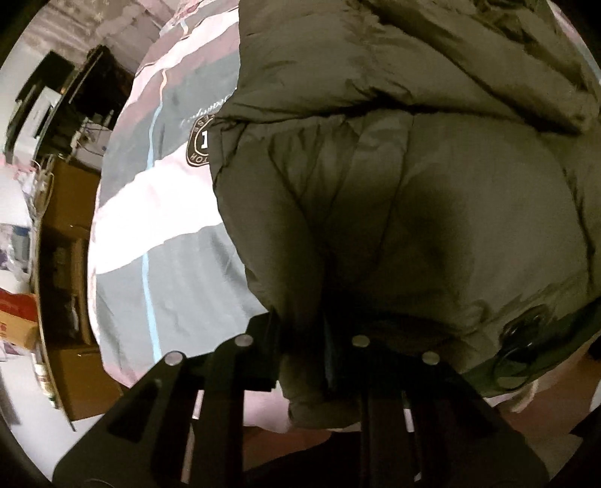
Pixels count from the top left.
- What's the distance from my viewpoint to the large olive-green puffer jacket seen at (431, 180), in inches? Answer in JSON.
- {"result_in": 4.8}
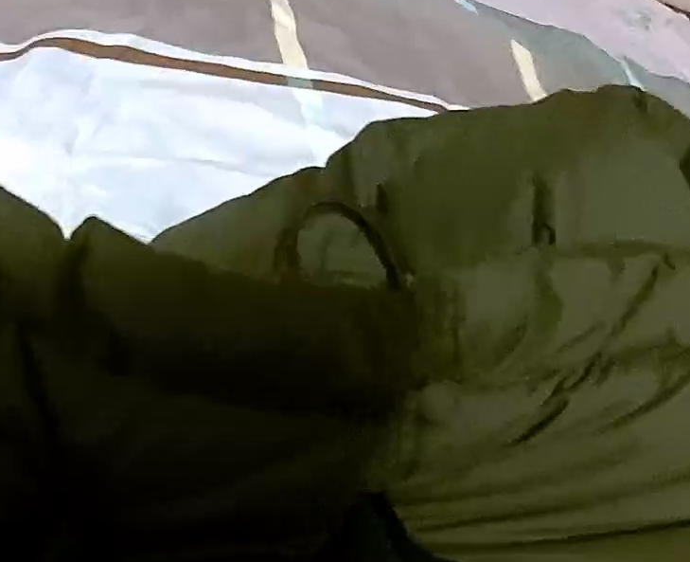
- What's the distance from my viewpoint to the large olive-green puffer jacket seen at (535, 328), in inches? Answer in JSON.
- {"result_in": 4.8}
